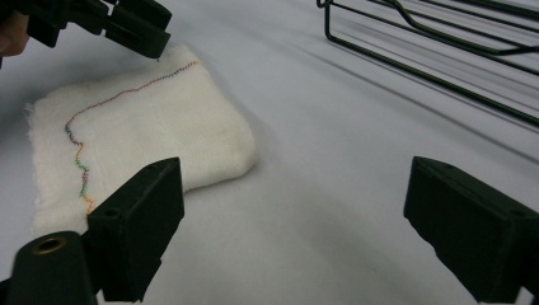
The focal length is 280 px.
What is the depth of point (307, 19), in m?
0.264
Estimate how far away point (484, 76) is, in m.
0.196
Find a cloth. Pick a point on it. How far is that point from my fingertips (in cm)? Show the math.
Where the fingertips would meet: pixel (290, 168), depth ~ 11.2 cm
Cloth: pixel (113, 123), depth ~ 21.9 cm
Ahead = object depth - fingertip depth = 21.9 - 11.2 = 10.7 cm
Right of the fingertips ~ -13.2 cm
Down from the fingertips ~ -2.9 cm
Straight-line distance = sqrt(ahead**2 + right**2 + down**2) = sqrt(10.7**2 + (-13.2)**2 + (-2.9)**2) = 17.2 cm
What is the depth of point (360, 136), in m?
0.183
